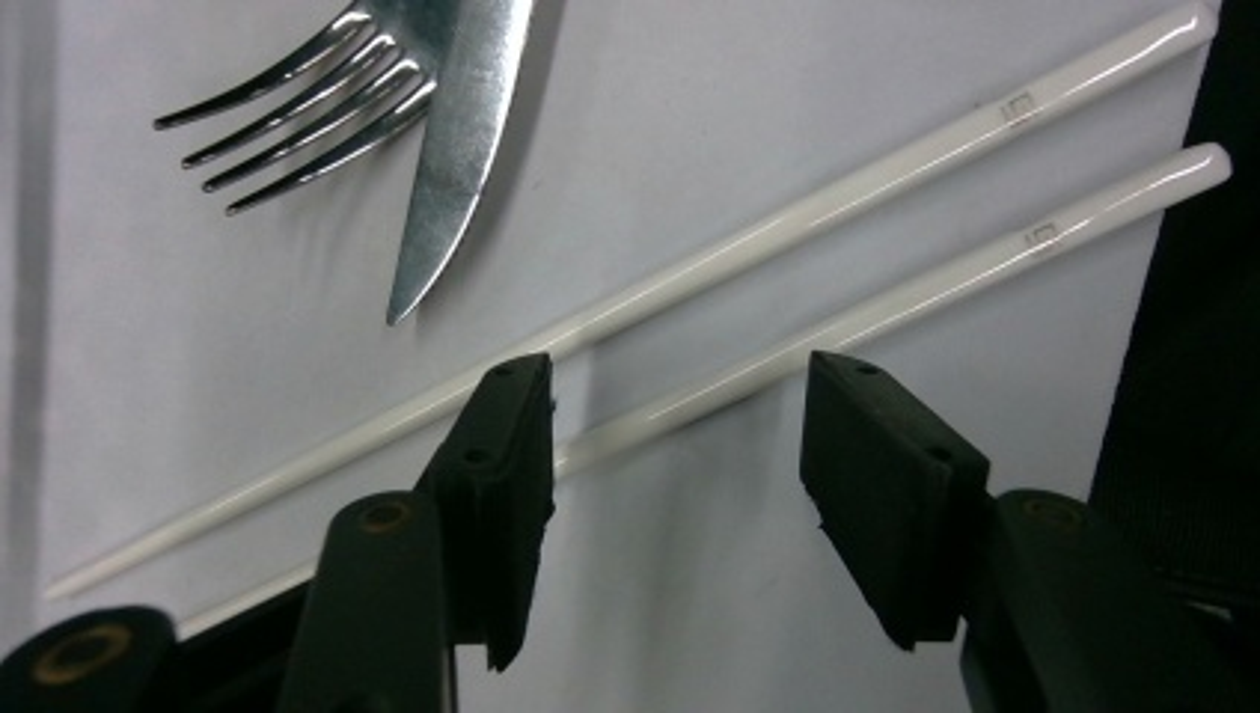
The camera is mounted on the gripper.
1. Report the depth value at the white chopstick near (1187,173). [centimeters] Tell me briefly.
11 cm or so.
